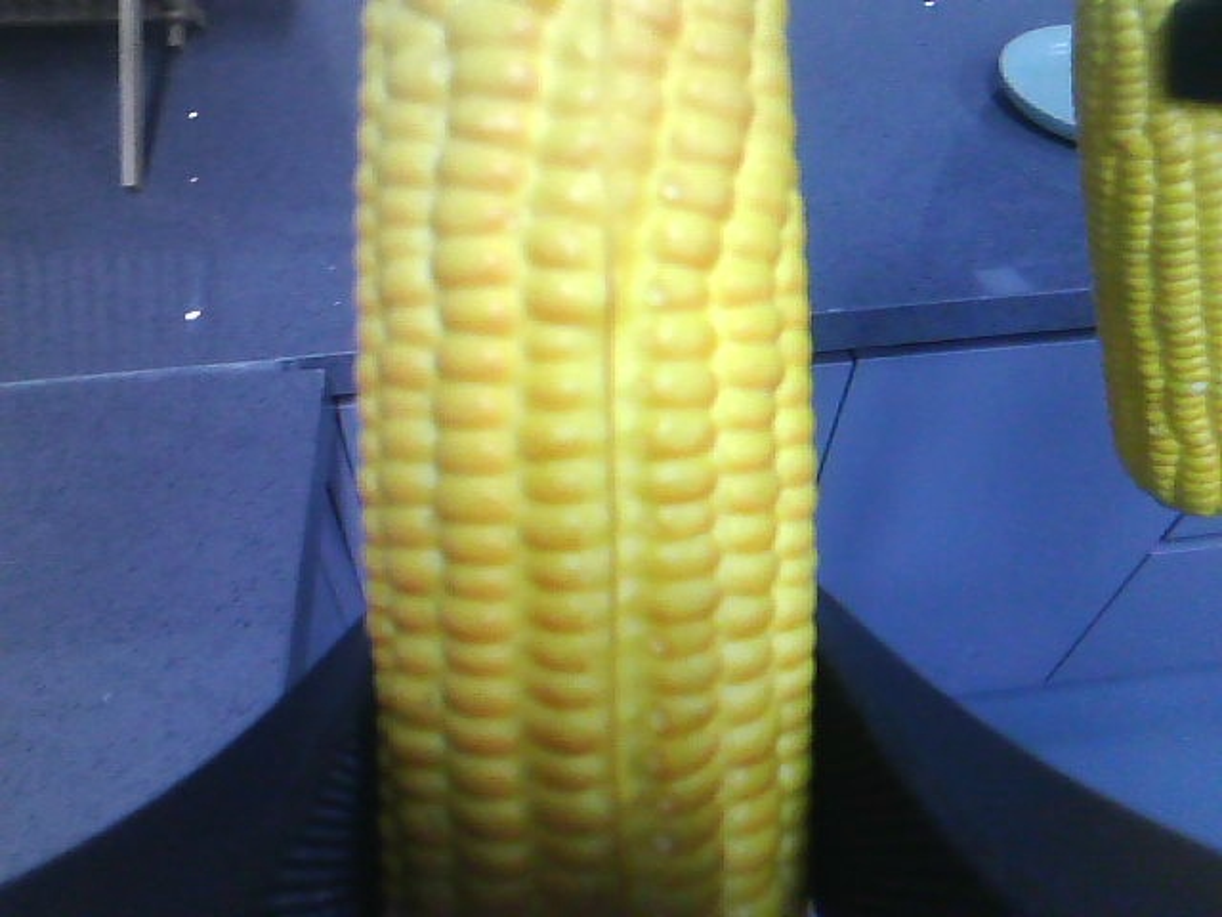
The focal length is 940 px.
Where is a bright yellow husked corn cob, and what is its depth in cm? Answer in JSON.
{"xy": [587, 482], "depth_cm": 8.5}
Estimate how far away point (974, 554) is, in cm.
109.5
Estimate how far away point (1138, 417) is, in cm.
26.0
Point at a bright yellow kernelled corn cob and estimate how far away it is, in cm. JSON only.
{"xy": [1152, 144], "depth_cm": 22.2}
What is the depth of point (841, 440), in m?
0.864
